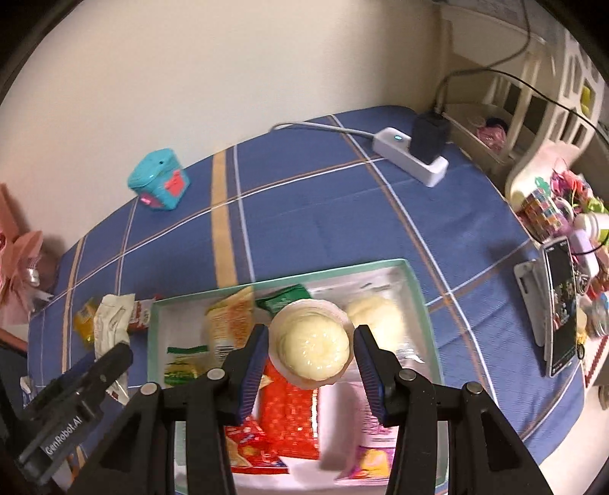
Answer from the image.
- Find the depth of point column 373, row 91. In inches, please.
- 14.5 inches
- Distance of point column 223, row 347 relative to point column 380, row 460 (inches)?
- 6.5 inches
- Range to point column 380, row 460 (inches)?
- 5.2 inches
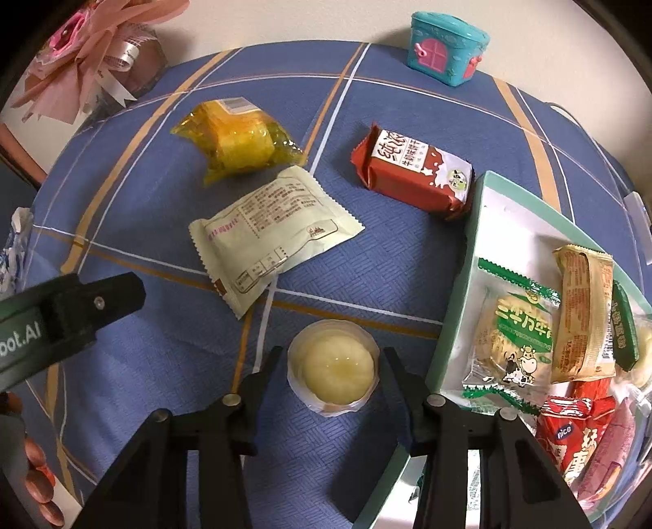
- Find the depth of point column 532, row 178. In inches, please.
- 6.0 inches
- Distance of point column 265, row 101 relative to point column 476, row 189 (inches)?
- 7.7 inches
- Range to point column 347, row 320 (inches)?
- 5.0 inches
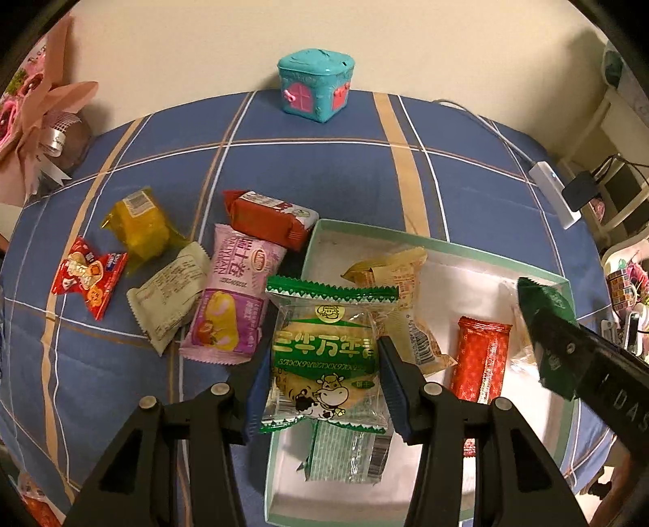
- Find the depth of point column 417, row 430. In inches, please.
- 2.4 inches
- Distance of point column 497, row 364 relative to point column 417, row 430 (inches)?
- 6.3 inches
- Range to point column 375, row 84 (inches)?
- 12.2 inches
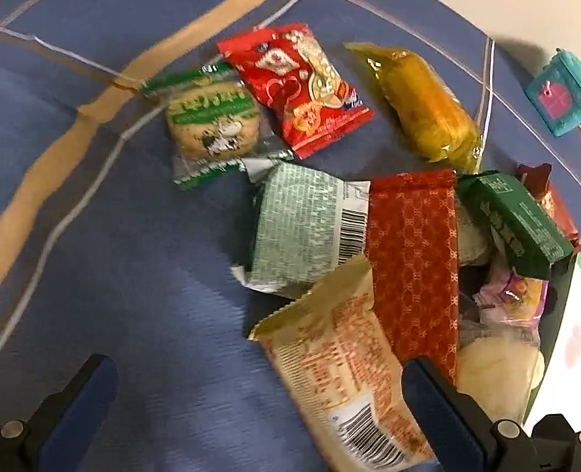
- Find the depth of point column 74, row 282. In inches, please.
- 5.5 inches
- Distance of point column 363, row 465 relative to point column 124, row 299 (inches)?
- 5.1 inches
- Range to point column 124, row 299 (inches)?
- 5.6 inches
